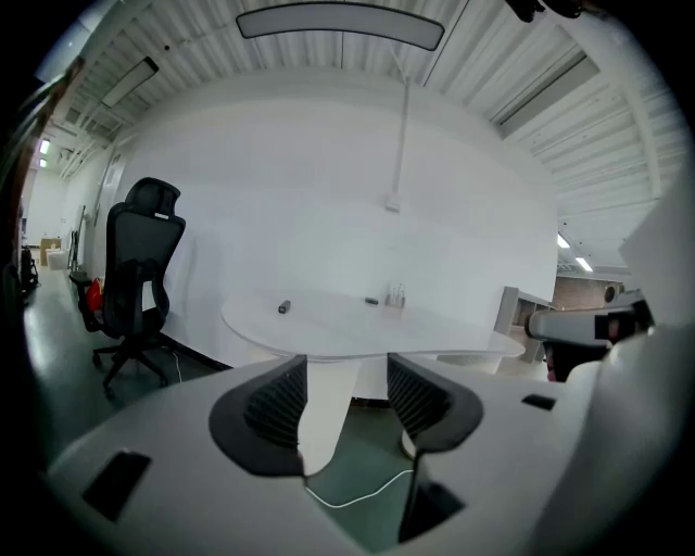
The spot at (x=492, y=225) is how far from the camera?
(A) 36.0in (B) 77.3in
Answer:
A
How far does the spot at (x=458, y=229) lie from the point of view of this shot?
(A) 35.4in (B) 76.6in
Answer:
A
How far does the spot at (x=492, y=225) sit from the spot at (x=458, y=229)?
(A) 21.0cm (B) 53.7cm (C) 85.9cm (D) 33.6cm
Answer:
D
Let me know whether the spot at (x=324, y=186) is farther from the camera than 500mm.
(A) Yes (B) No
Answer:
A
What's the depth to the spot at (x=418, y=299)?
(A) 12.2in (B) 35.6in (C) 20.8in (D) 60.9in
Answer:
B
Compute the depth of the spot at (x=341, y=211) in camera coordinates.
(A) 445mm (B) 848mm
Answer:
B
